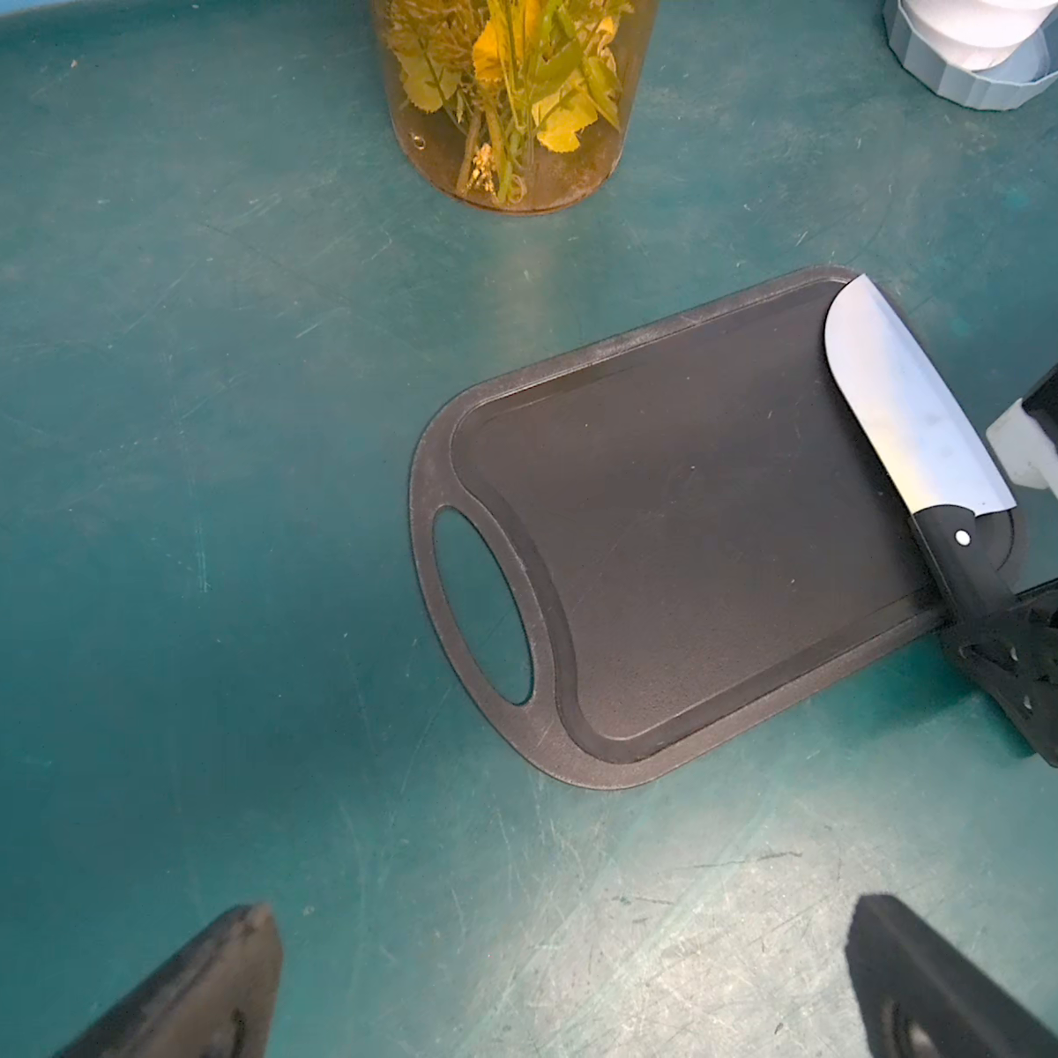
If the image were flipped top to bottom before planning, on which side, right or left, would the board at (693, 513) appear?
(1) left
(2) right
2
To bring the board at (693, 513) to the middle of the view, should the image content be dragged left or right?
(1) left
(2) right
1
